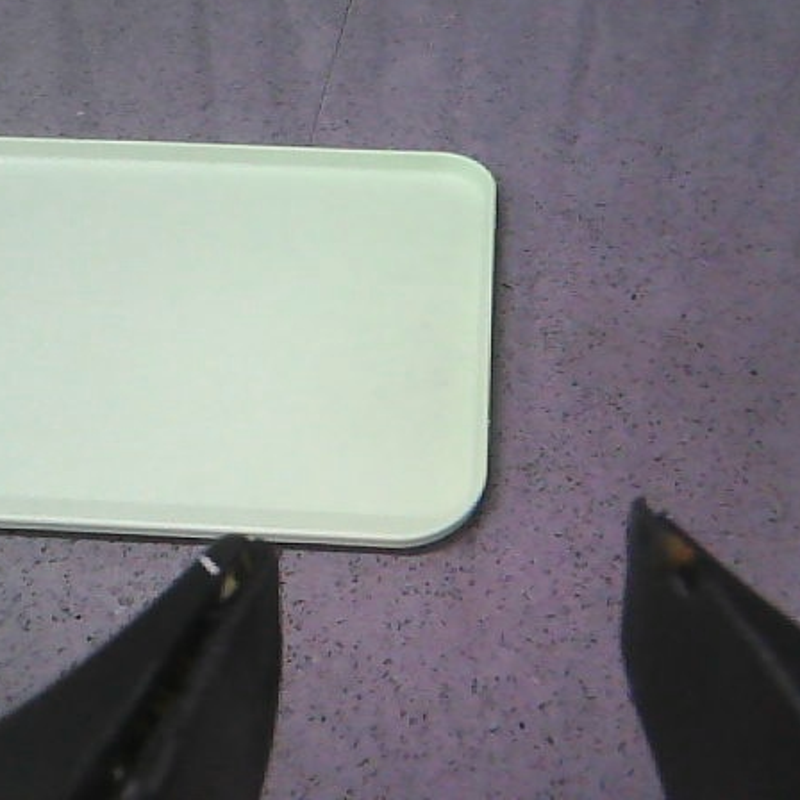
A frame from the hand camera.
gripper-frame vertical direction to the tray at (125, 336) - Down.
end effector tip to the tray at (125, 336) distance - 334mm.
